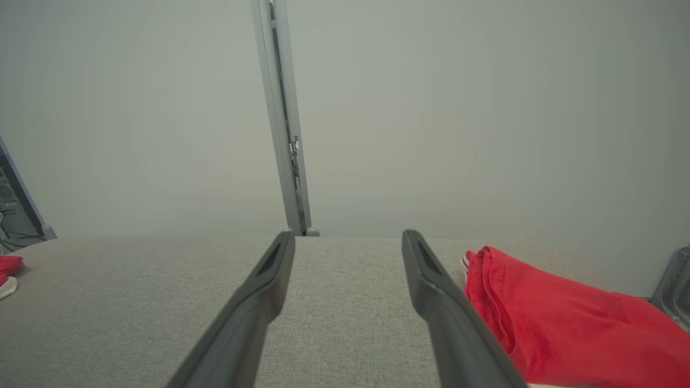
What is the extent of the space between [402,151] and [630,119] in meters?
0.461

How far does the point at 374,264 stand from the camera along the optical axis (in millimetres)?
359

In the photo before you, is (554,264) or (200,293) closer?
(200,293)

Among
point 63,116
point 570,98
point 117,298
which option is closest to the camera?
point 117,298

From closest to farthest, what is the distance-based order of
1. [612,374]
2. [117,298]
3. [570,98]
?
[612,374], [117,298], [570,98]

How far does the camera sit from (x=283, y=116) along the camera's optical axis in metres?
0.644

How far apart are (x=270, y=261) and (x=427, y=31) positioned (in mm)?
608

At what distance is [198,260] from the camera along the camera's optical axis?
1.279 feet

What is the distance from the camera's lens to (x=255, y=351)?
6.7cm

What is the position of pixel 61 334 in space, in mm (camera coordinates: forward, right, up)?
(263, -296, -124)

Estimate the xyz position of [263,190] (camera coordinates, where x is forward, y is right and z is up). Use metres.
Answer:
(0.720, -0.221, 0.067)

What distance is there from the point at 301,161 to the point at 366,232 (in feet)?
0.829

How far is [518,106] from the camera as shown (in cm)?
54.6

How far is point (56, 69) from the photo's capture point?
66.6 cm

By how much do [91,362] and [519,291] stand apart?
0.405 m

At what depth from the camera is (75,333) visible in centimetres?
26.2

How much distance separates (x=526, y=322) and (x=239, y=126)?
677 mm

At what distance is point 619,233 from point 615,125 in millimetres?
260

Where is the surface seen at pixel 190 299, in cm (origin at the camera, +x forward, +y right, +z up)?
(30.2, -17.7, -9.7)

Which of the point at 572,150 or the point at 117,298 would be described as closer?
the point at 117,298

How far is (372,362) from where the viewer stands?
22.1cm

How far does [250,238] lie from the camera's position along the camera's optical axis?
18.54 inches

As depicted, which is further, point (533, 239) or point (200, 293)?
point (533, 239)
